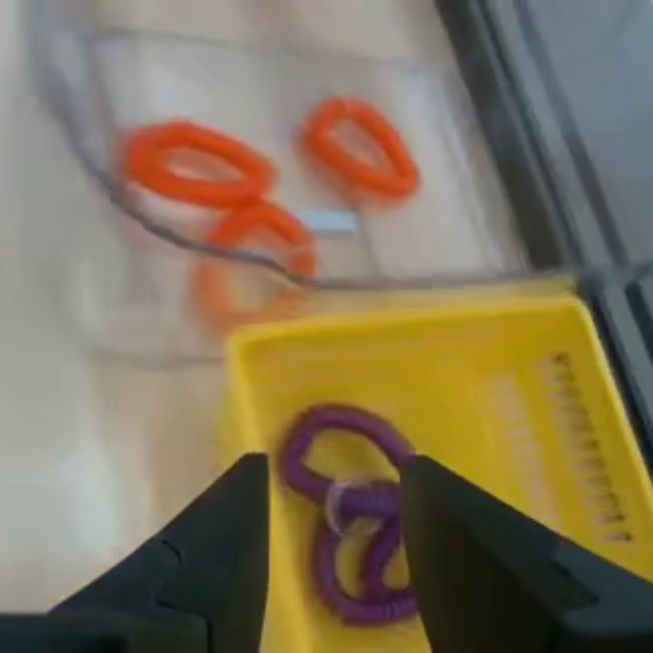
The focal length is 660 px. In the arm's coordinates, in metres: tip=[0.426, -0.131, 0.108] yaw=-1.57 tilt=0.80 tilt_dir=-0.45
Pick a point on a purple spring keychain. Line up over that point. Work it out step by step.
Purple spring keychain: at (354, 501)
Where the gripper would land: (157, 533)
Error right in the picture: about 0.057 m
Error up in the picture: about 0.010 m
Picture right, in the arm's axes = (cos(yaw), sin(yaw)) = (cos(-1.57), sin(-1.57)) = (0.001, -1.000)
Picture up, in the arm's axes = (-sin(yaw), cos(yaw)) = (1.000, 0.001)
Move = error right * picture right + error up * picture up = 0.057 * (0.001, -1.000) + 0.010 * (1.000, 0.001) = (0.010, -0.057) m
New position = tip + move = (0.426, -0.131) + (0.010, -0.057) = (0.436, -0.188) m
Length of the move = sqrt(0.010^2 + (-0.057)^2) = 0.058 m
Lined up to begin with (within 0.02 m)? 0.058 >= 0.02, so no
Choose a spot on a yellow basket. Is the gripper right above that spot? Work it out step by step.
Yellow basket: at (483, 374)
Where the gripper would land: (157, 533)
Error right in the picture: about 0.130 m
Error up in the picture: about 0.068 m
Picture right, in the arm's axes = (cos(yaw), sin(yaw)) = (cos(-1.57), sin(-1.57)) = (0.001, -1.000)
Picture up, in the arm's axes = (-sin(yaw), cos(yaw)) = (1.000, 0.001)
Move = error right * picture right + error up * picture up = 0.130 * (0.001, -1.000) + 0.068 * (1.000, 0.001) = (0.068, -0.130) m
New position = tip + move = (0.426, -0.131) + (0.068, -0.130) = (0.494, -0.261) m
Length of the move = sqrt(0.068^2 + (-0.130)^2) = 0.147 m
Lined up (within 0.02 m)? 0.147 >= 0.02, so no
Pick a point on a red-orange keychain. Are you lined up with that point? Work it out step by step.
Red-orange keychain: at (179, 137)
Where the gripper would land: (157, 533)
Error right in the picture: about -0.004 m
Error up in the picture: about 0.144 m
Picture right, in the arm's axes = (cos(yaw), sin(yaw)) = (cos(-1.57), sin(-1.57)) = (0.001, -1.000)
Picture up, in the arm's axes = (-sin(yaw), cos(yaw)) = (1.000, 0.001)
Move = error right * picture right + error up * picture up = -0.004 * (0.001, -1.000) + 0.144 * (1.000, 0.001) = (0.144, 0.004) m
New position = tip + move = (0.426, -0.131) + (0.144, 0.004) = (0.570, -0.127) m
Length of the move = sqrt(0.144^2 + 0.004^2) = 0.144 m
Lined up (within 0.02 m)? 0.144 >= 0.02, so no
